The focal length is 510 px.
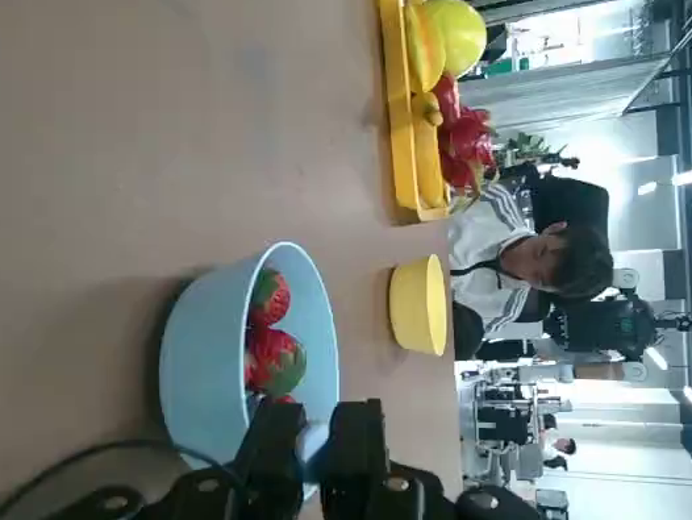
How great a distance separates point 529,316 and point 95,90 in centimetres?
155.2

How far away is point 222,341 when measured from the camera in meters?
0.191

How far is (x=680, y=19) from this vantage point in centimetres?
563.7

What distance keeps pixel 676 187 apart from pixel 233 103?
682.0 cm

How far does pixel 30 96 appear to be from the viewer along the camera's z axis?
0.174 meters

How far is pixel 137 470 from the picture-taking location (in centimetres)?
20.8

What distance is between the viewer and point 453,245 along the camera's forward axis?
1.418m

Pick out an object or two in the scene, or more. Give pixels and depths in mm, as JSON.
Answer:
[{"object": "spoon", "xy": [311, 440], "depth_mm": 125}, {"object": "seated person", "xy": [528, 260], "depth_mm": 1318}]

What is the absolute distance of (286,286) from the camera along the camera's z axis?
255 millimetres

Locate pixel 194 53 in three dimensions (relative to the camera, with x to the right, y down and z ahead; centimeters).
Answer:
(-7.8, -10.6, 26.3)

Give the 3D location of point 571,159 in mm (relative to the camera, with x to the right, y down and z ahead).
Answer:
(2720, -1205, 6084)

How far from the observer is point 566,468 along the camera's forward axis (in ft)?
19.638

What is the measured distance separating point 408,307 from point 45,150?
422 mm

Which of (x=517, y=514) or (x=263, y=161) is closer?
(x=517, y=514)

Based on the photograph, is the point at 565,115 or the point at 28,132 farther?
the point at 565,115

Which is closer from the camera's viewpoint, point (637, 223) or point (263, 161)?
point (263, 161)

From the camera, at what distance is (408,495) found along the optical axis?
9.8cm

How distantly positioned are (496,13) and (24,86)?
927 millimetres
